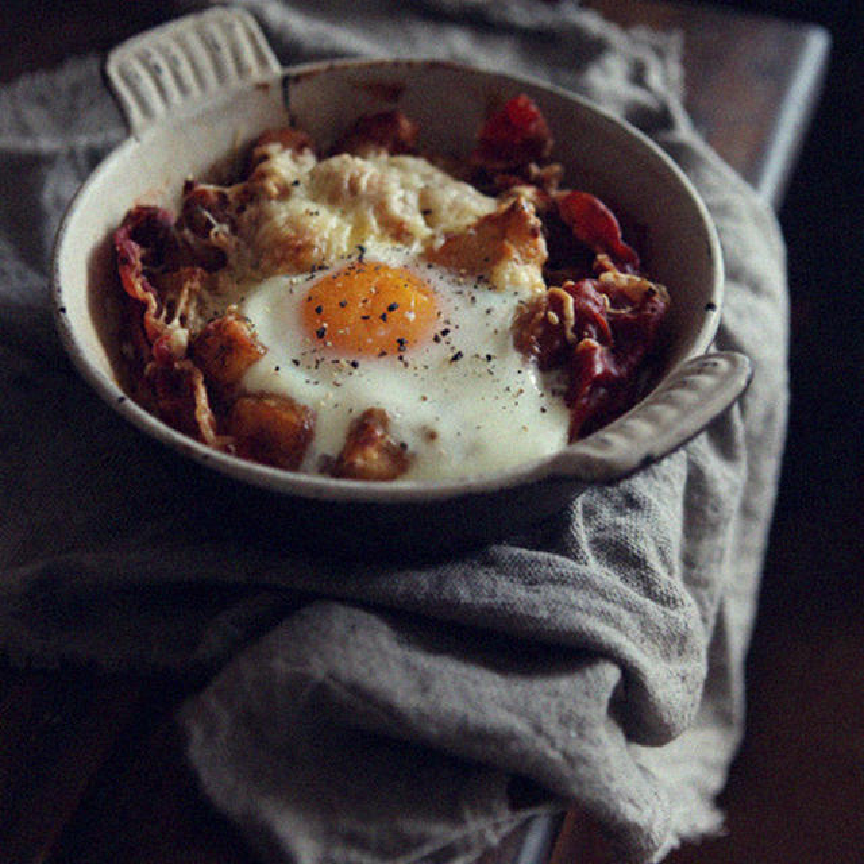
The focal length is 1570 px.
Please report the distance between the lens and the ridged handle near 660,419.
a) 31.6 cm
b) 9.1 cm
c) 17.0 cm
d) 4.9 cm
a
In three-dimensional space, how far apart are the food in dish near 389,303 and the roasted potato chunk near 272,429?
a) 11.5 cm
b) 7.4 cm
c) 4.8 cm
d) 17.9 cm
c
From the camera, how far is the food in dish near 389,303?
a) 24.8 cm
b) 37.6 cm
b
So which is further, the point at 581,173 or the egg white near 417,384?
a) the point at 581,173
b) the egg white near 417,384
a
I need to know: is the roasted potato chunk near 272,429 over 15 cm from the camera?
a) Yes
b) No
a
